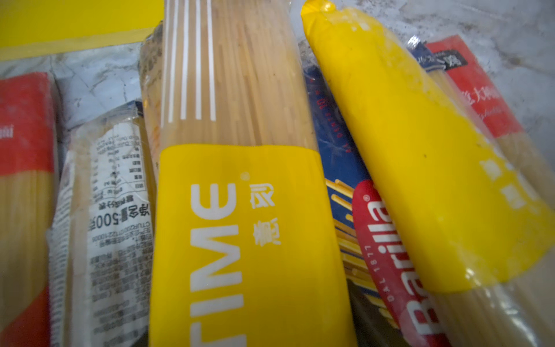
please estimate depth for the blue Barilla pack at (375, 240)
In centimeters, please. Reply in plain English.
Seen from the camera, the blue Barilla pack at (375, 240) lies at a depth of 9.4 cm.
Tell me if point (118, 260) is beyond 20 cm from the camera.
No.
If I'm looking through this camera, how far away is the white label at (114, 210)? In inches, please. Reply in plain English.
Measured from the camera, the white label at (114, 210) is 4.9 in away.
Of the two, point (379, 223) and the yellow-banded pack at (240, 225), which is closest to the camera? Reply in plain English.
In the comparison between point (379, 223) and the yellow-banded pack at (240, 225), the closer to the camera is the yellow-banded pack at (240, 225).
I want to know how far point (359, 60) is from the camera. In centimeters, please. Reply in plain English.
Point (359, 60) has a depth from the camera of 10.0 cm.
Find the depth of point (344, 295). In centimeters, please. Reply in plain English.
The estimated depth of point (344, 295) from the camera is 7.2 cm.
